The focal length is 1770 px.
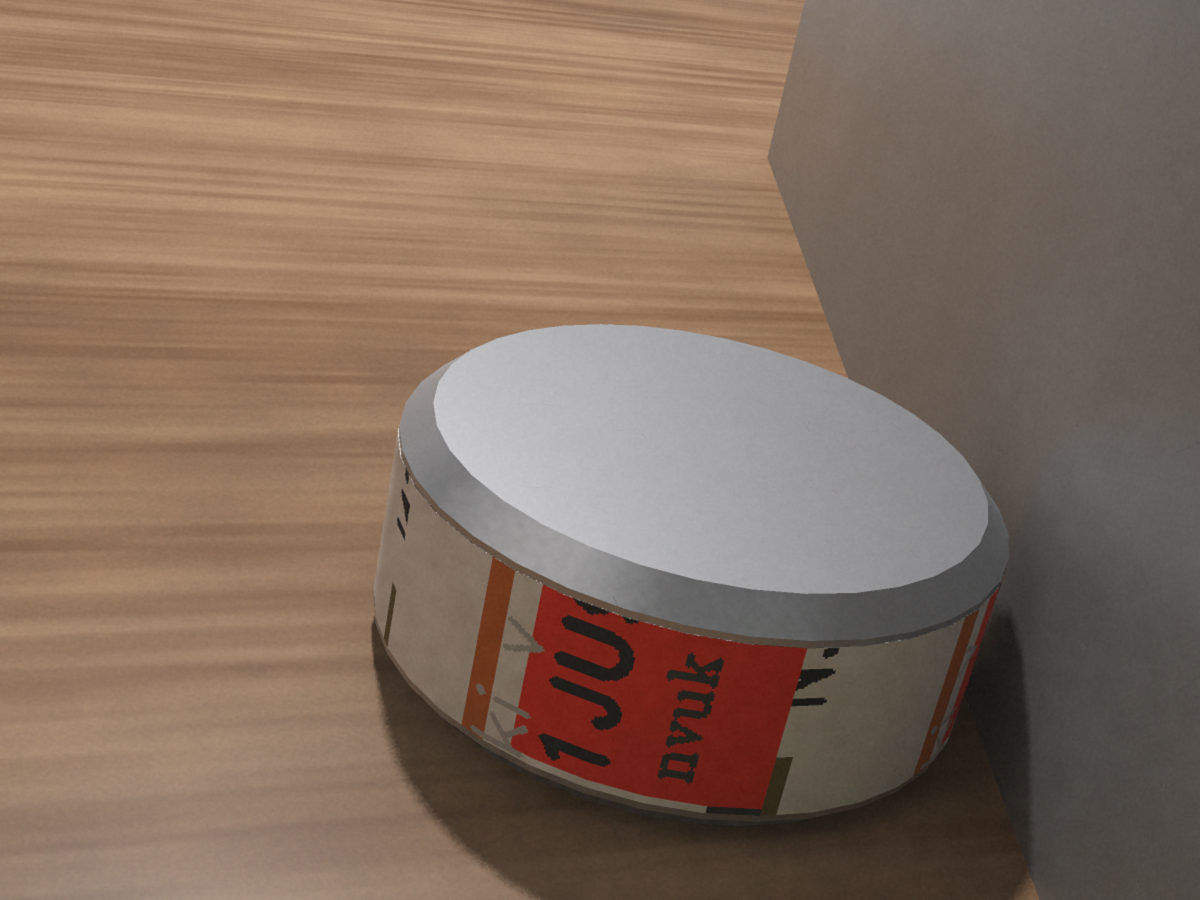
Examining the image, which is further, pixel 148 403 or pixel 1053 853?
pixel 148 403

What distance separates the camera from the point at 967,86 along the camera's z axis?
31.2 centimetres

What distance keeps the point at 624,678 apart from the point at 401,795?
0.032 m

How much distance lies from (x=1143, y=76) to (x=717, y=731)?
10.2cm

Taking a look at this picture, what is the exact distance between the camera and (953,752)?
9.83 inches

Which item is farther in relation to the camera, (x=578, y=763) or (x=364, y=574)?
(x=364, y=574)

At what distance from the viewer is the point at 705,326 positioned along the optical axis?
1.235 feet

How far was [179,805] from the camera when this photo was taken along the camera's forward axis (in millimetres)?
209

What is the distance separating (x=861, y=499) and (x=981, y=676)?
0.132ft

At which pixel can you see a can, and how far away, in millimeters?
(684, 572), 209 millimeters

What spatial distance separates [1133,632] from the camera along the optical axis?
0.683 feet

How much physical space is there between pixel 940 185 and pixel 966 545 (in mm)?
109

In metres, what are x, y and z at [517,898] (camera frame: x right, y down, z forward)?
(-0.010, 0.052, 0.206)

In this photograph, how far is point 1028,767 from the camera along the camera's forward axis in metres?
0.234

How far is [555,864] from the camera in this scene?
0.696 feet

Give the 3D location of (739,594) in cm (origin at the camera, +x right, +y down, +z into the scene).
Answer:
(1.6, 1.7, 20.8)

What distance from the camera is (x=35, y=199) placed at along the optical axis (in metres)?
0.369

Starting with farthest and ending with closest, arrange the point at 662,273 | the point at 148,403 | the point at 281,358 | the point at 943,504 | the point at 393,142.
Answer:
the point at 393,142
the point at 662,273
the point at 281,358
the point at 148,403
the point at 943,504
